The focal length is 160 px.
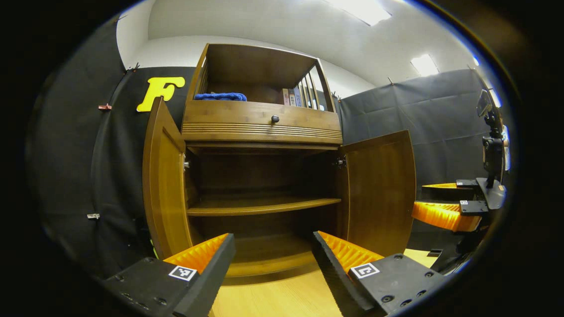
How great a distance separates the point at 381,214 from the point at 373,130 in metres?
1.106

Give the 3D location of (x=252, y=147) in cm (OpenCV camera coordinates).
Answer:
(-9.4, -4.0, 49.6)

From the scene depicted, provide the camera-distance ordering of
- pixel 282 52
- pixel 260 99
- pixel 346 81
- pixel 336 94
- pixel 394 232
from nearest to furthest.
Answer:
pixel 394 232, pixel 282 52, pixel 260 99, pixel 336 94, pixel 346 81

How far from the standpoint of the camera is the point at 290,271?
45.9 cm

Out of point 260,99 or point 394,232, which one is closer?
point 394,232

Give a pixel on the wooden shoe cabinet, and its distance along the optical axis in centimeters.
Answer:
(261, 128), 49.1 centimeters

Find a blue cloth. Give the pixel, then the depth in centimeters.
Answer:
(220, 97), 50.8 centimeters

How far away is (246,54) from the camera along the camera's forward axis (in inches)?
25.66

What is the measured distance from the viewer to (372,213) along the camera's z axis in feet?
1.428

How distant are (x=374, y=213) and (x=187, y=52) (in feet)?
5.653

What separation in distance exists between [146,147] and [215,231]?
771 mm

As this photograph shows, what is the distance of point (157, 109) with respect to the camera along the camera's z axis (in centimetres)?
14.4

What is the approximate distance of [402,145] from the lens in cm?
34.8

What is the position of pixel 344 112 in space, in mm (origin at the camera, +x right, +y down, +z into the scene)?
(646, -532, 1477)

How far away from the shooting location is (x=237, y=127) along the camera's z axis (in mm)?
463

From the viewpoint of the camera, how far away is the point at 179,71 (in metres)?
0.806

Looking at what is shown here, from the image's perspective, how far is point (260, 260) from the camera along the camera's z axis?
20.94 inches

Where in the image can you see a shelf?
(261, 205)

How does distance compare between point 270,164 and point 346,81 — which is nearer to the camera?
point 270,164

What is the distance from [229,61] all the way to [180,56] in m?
0.686
